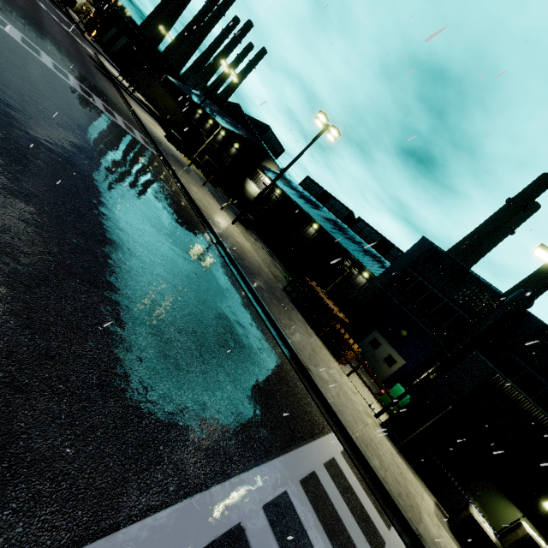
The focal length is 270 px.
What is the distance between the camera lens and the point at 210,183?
105ft

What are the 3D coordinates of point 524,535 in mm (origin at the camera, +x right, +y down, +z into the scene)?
(7570, 7906, 8281)

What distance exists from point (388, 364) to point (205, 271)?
16033mm

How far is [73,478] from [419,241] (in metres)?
23.2

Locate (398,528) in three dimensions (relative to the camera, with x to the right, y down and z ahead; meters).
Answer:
(3.15, 6.44, 6.92)

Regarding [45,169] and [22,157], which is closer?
[22,157]

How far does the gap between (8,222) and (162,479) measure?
4658 millimetres

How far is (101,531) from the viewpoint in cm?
262

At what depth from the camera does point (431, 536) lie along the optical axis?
7629mm

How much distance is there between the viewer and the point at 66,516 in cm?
251

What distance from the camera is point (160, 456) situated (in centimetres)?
360

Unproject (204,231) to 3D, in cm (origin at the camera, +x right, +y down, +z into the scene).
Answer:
(-357, -217, 1400)

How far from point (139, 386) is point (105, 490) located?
141 cm

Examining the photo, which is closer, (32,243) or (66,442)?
(66,442)

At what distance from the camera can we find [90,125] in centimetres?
1217

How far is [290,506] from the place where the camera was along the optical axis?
15.5 feet

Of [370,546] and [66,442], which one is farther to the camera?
[370,546]

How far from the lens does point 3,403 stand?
2.75m

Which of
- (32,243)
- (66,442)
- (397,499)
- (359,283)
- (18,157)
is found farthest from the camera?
(359,283)

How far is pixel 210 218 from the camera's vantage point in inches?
635

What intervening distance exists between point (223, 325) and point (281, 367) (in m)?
2.47

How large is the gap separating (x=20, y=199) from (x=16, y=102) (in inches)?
215

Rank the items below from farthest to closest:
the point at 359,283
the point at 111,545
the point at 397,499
the point at 359,283 → the point at 397,499 → the point at 111,545
